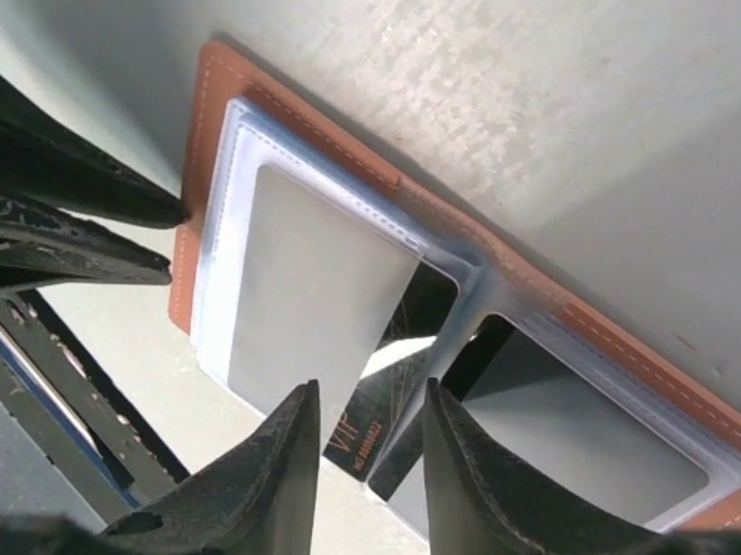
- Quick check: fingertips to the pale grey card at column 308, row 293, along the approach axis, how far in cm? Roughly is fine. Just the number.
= 3
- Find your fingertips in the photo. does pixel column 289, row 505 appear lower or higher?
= lower
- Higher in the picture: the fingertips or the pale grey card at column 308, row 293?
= the pale grey card at column 308, row 293
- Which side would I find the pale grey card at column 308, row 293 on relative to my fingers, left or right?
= left
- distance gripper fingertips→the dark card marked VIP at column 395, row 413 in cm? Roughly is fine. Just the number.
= 2
